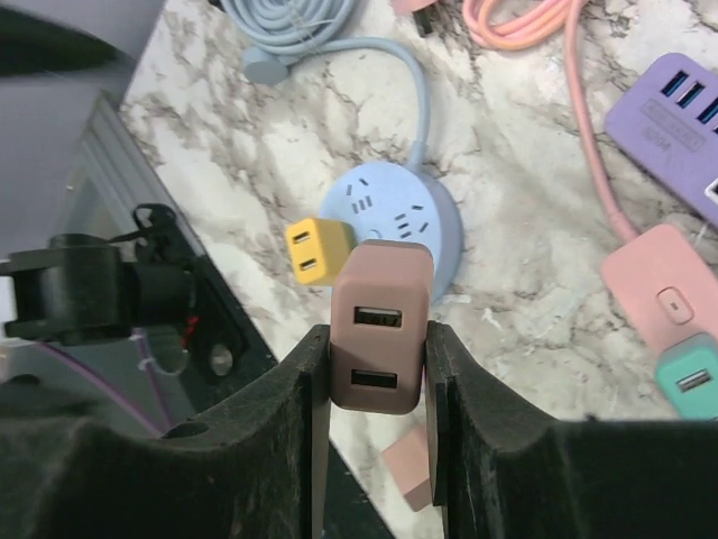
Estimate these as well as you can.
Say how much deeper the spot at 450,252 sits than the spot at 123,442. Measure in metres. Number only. 0.274
